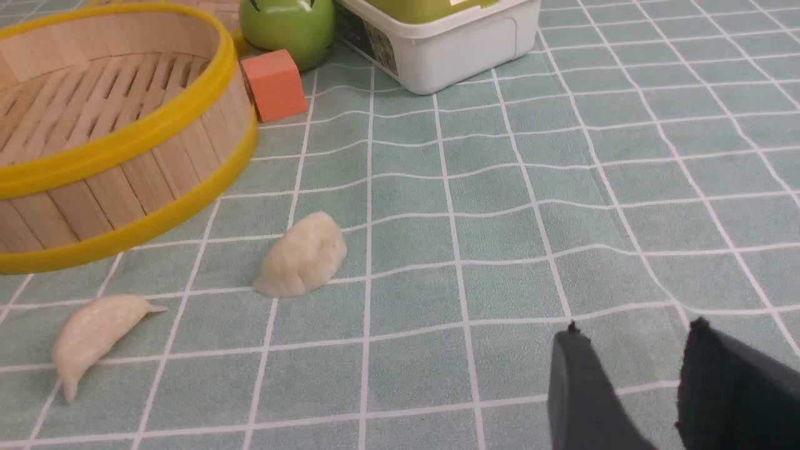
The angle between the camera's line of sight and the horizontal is 41°.
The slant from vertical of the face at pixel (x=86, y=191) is 4°.
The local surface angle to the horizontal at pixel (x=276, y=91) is 85°.
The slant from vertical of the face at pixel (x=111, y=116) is 88°.
